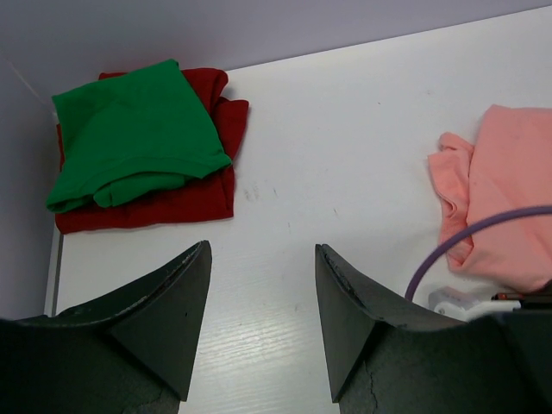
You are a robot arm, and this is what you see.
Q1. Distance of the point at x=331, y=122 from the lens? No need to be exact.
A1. 20 in

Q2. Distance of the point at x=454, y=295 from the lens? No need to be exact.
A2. 14 in

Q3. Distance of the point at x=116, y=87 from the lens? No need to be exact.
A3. 20 in

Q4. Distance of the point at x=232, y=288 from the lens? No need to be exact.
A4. 16 in

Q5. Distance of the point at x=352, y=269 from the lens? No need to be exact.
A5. 4 in

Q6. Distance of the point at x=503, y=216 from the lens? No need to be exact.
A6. 16 in

